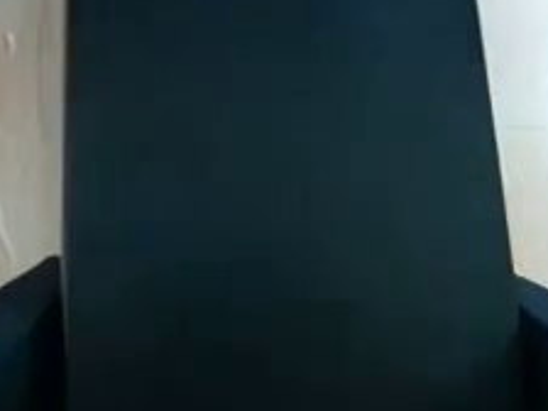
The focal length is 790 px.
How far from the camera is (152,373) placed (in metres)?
0.082

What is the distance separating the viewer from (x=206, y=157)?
0.285 ft

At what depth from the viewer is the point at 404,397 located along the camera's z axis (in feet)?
0.281

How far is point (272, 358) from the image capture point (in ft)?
0.275

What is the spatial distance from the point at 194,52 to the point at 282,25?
0.036ft

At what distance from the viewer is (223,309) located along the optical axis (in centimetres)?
8.4

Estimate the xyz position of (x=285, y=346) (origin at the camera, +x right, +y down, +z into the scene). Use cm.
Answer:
(0.1, 1.5, 8.4)

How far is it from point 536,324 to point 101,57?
2.19 inches

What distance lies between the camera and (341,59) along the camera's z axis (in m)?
0.092

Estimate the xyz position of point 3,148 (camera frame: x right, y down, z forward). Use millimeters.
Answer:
(-51, -11, 146)

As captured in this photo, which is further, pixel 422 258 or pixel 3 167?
pixel 3 167

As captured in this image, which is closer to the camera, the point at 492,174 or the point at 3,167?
the point at 492,174

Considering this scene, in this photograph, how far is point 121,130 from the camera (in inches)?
3.38

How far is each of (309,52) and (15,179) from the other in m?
0.076

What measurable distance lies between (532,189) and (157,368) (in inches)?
4.67

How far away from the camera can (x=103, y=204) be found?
84mm

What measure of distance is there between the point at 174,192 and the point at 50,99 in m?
0.075

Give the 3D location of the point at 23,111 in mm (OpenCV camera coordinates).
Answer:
(-48, -18, 148)

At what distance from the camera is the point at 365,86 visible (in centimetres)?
9.2

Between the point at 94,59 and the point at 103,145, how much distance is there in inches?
0.40
